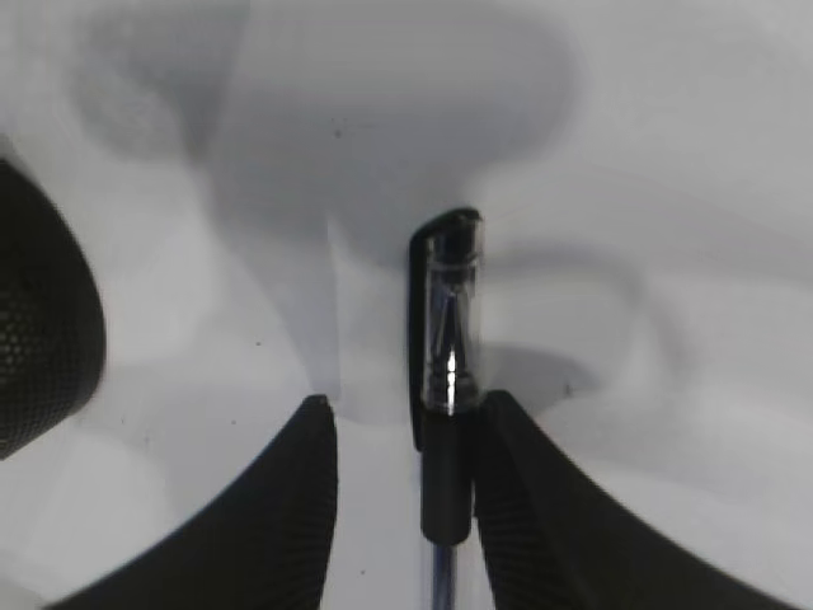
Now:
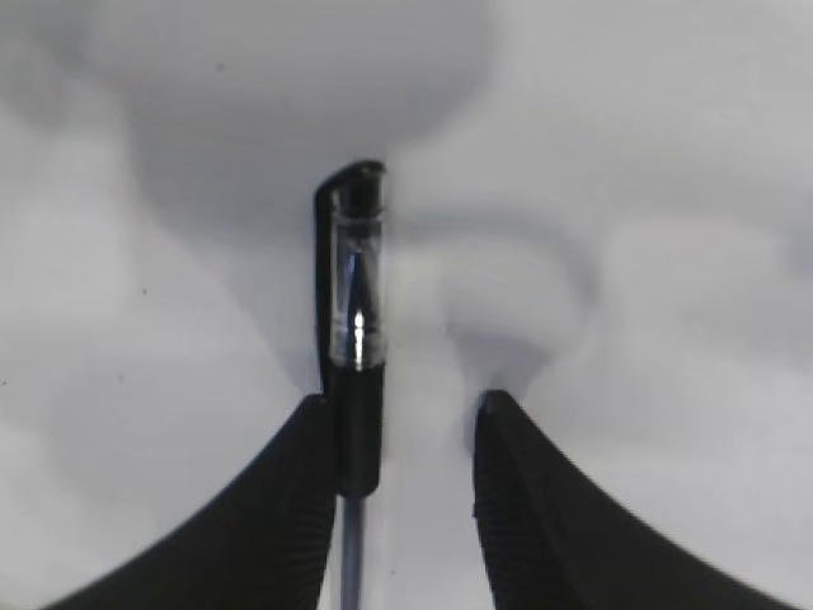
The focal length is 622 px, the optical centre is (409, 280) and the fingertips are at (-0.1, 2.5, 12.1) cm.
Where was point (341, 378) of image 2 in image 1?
[431, 421]
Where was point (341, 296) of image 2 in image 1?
[433, 339]
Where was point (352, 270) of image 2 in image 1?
[445, 311]
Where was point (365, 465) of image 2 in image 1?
[455, 514]
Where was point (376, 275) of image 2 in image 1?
[469, 318]
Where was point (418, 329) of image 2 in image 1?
[510, 378]
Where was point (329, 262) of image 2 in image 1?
[423, 307]
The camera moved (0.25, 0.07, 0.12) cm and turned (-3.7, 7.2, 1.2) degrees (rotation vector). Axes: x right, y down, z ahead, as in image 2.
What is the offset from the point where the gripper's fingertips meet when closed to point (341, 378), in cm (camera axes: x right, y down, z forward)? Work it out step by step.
Match in image 1: (431, 421)
Lens distortion: small
With the camera's turn undone = (431, 421) rotated by (3.7, -7.2, -1.2) degrees = (355, 380)
Disparity in x = 355 - 341 = 14 px
Pixels from centre = 355 - 409 = -54 px
Depth = (focal length * move right - pixels from centre * move ahead) / disparity = (622 * 0.25 - (-54) * 0.12) / 14 = (155.5 - (-6.48)) / 14 = 161.98 / 14 = 11.6 cm
Right of the camera = (x - centre x) * depth / focal length = (341 - 409) * 11.6 / 622 = -1.3 cm
Down from the camera = (y - centre y) * depth / focal length = (378 - 280) * 11.6 / 622 = 1.8 cm
From the fingertips = (right, down, depth) - fingertips = (-1.3, 1.8, 11.6) - (-0.1, 2.5, 12.1) = (-1.2, -0.7, -0.5) cm
Is that point where the fingertips would close? yes
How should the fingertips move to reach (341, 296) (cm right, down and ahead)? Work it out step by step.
Match in image 1: (433, 339)
Lens distortion: small
With the camera's turn undone = (433, 339) rotated by (3.7, -7.2, -1.2) degrees = (356, 299)
Disparity in x = 356 - 341 = 15 px
Pixels from centre = 356 - 409 = -53 px
Depth = (focal length * move right - pixels from centre * move ahead) / disparity = (622 * 0.25 - (-53) * 0.12) / 15 = (155.5 - (-6.36)) / 15 = 161.86 / 15 = 10.8 cm
Right of the camera = (x - centre x) * depth / focal length = (341 - 409) * 10.8 / 622 = -1.2 cm
Down from the camera = (y - centre y) * depth / focal length = (296 - 280) * 10.8 / 622 = 0.3 cm
From the fingertips = (right, down, depth) - fingertips = (-1.2, 0.3, 10.8) - (-0.1, 2.5, 12.1) = (-1.1, -2.2, -1.3) cm
Is that point where the fingertips would close? no
